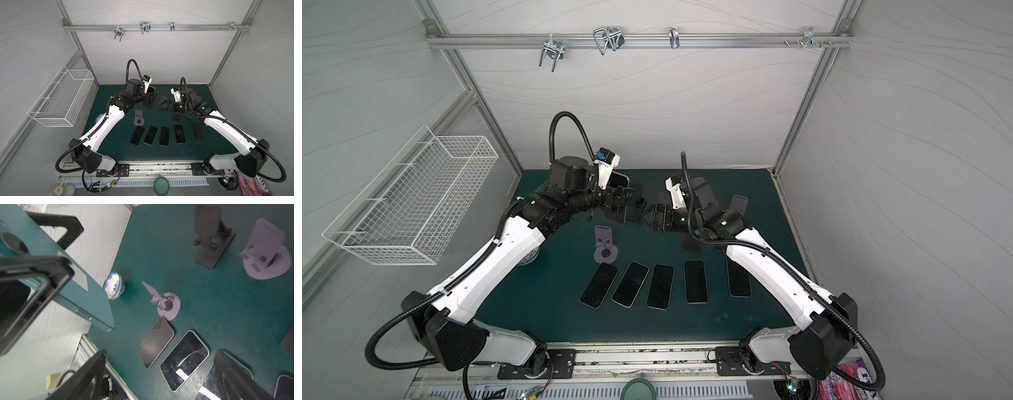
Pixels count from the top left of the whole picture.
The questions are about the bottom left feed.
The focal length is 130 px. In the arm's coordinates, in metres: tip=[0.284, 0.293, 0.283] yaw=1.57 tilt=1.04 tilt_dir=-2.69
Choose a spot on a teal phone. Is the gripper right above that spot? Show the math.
Teal phone: at (38, 245)
Spot straight below the gripper: (226, 348)
Error right in the image ≈ -0.061 m
Error up in the image ≈ 0.077 m
Image right, in the arm's axes = (cos(yaw), sin(yaw)) = (cos(1.57), sin(1.57)) = (0.001, 1.000)
Image up, in the arm's axes = (-sin(yaw), cos(yaw)) = (-1.000, 0.001)
Move = error right · image right + error up · image up = -0.061 · (0.001, 1.000) + 0.077 · (-1.000, 0.001) = (-0.077, -0.061) m
Target = tip + move = (0.284, 0.293) + (-0.077, -0.061) = (0.207, 0.232) m
Distance to move = √((-0.077)² + (-0.061)²) = 0.098 m
Lined up (within 0.02 m)? 0.098 ≥ 0.02, so no
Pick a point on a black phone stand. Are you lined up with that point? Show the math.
Black phone stand: at (210, 235)
Spot straight below the gripper: (226, 348)
Error right in the image ≈ 0.031 m (measured in the arm's xy plane; from this camera angle, the point appears left of the landing spot)
Error up in the image ≈ 0.235 m
Image right, in the arm's axes = (cos(yaw), sin(yaw)) = (cos(1.57), sin(1.57)) = (0.001, 1.000)
Image up, in the arm's axes = (-sin(yaw), cos(yaw)) = (-1.000, 0.001)
Move = error right · image right + error up · image up = 0.031 · (0.001, 1.000) + 0.235 · (-1.000, 0.001) = (-0.235, 0.031) m
Target = tip + move = (0.284, 0.293) + (-0.235, 0.031) = (0.049, 0.324) m
Distance to move = √((-0.235)² + 0.031²) = 0.237 m
Lined up (within 0.02 m)? 0.237 ≥ 0.02, so no
